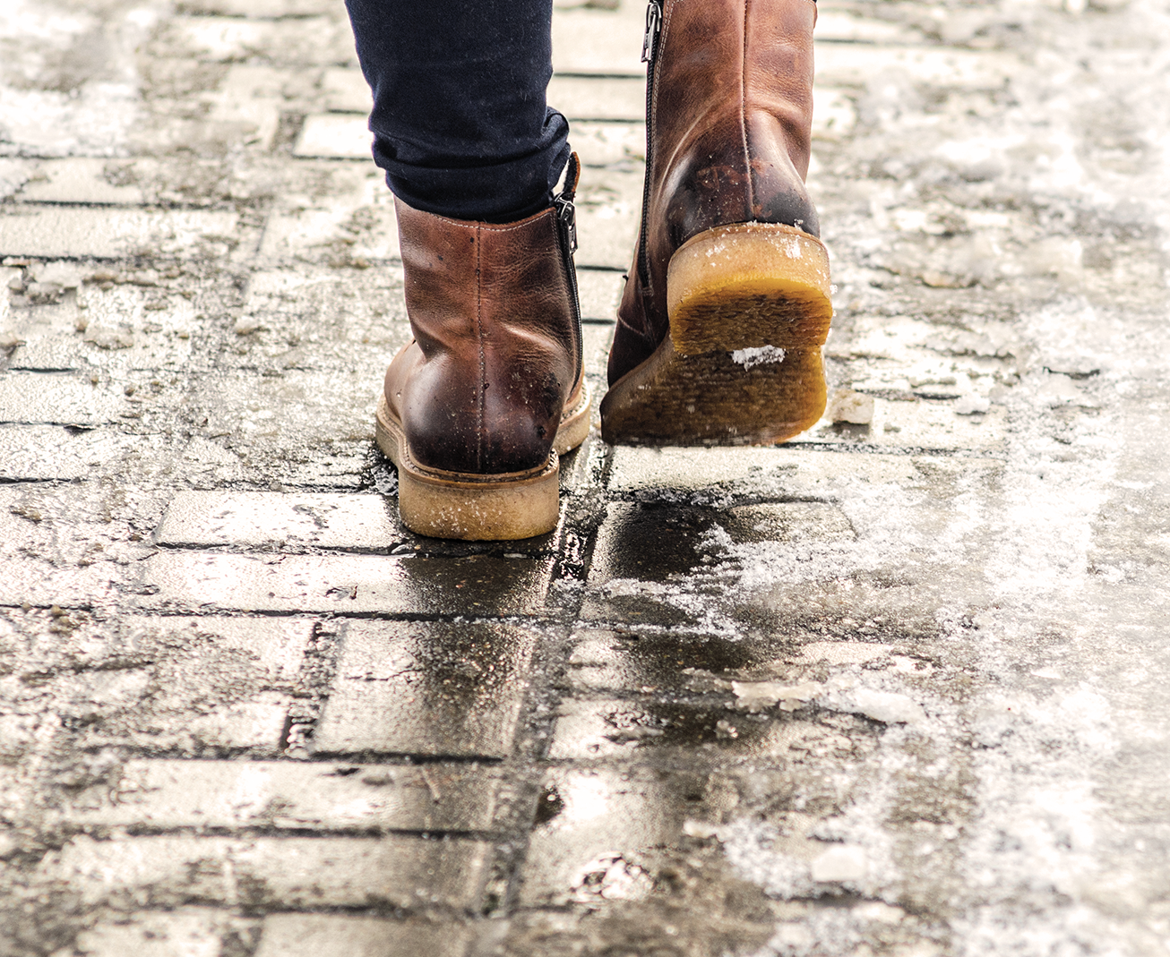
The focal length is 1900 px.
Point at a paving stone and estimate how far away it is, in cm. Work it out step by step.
Pixel: (272, 871)
Opposite edges: (41, 871), (480, 874)
Size in the image = √((480 - 41)² + (874 - 871)²) = 439 px
Actual size ≈ 18.0 cm
Distance from the camera = focal length × actual size / size in the image = 1900 × 18.0 / 439 = 77.9 cm
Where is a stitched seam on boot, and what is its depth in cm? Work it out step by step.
Pixel: (480, 344)
Opposite edges: (477, 226), (480, 470)
Size in the image = √((480 - 477)² + (470 - 226)²) = 244 px
Actual size ≈ 11.9 cm
Distance from the camera = focal length × actual size / size in the image = 1900 × 11.9 / 244 = 92.7 cm
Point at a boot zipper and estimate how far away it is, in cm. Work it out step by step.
Pixel: (569, 252)
Opposite edges: (573, 153), (576, 387)
Size in the image = √((576 - 573)² + (387 - 153)²) = 234 px
Actual size ≈ 11.7 cm
Distance from the camera = focal length × actual size / size in the image = 1900 × 11.7 / 234 = 95.0 cm
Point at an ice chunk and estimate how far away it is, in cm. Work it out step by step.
Pixel: (775, 694)
Opposite edges: (734, 694), (822, 692)
Size in the image = √((822 - 734)² + (694 - 692)²) = 88 px
Actual size ≈ 4.1 cm
Distance from the camera = focal length × actual size / size in the image = 1900 × 4.1 / 88 = 88.5 cm
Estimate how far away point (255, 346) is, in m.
1.144
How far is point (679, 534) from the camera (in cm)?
98.6
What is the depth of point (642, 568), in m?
0.958
